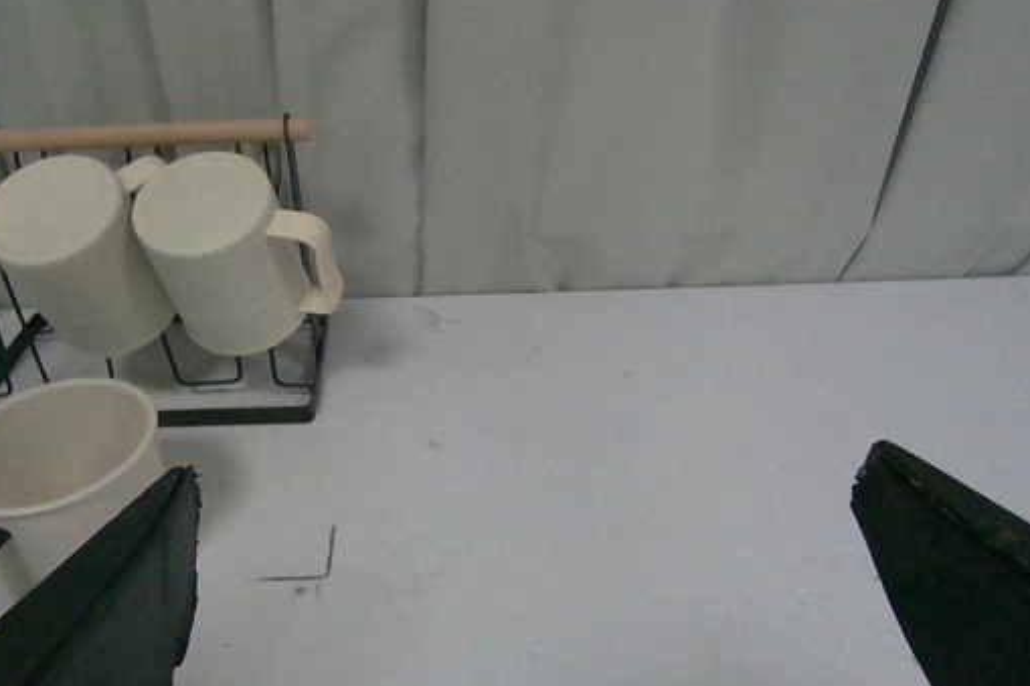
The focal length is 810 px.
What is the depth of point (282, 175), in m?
0.512
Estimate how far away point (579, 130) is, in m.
0.550
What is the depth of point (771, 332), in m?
0.593
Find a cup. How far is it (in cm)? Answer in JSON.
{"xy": [215, 231], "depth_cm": 41.3}
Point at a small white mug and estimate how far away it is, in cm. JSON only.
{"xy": [49, 464], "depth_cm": 41.9}
